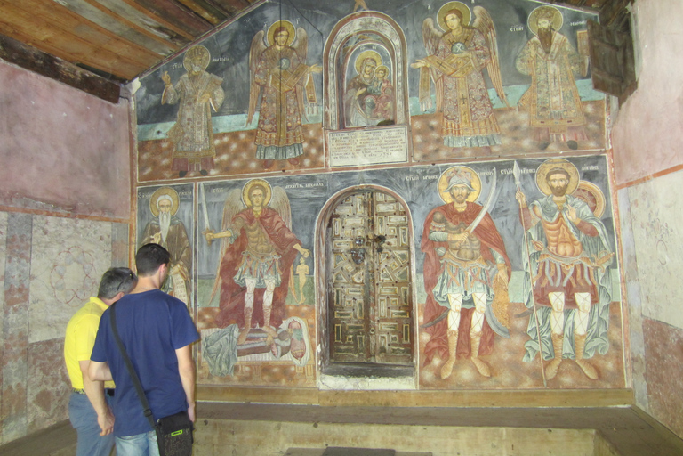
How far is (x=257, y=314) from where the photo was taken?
227 inches

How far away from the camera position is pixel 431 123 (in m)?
5.56

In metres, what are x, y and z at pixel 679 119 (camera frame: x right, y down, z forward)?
(3.05, -0.97, 3.92)

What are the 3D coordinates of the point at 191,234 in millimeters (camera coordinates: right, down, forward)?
(-2074, 92, 6020)

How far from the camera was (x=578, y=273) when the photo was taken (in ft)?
16.8

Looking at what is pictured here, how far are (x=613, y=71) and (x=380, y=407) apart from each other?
4755 mm

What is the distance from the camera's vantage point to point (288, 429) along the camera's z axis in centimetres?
498

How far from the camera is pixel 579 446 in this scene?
4.46 metres

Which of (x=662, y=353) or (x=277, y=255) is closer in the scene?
(x=662, y=353)

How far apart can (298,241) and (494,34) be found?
3644mm

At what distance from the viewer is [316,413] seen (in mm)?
5223

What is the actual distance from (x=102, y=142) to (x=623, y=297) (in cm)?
690

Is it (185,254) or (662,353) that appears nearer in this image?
(662,353)

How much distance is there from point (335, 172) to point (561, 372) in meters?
3.64

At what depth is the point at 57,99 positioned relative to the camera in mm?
5391

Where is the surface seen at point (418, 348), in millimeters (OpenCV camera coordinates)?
(950, 1488, 5371)

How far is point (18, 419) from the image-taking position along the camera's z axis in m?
4.64

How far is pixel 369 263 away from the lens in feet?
19.7

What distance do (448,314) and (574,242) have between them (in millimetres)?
1706

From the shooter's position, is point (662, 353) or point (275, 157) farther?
point (275, 157)

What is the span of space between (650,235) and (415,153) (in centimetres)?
270
